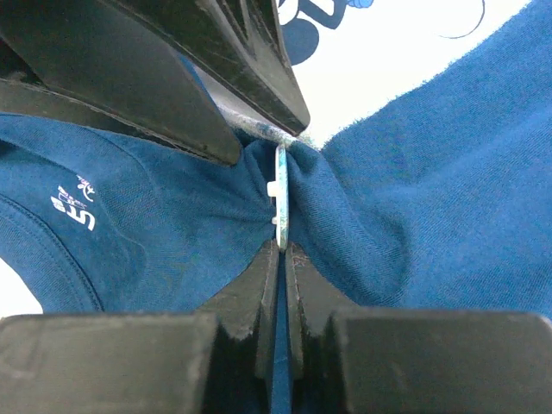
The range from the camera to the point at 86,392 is 0.031 m.
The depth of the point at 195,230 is 0.165 m.
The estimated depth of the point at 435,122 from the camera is 0.156 m.
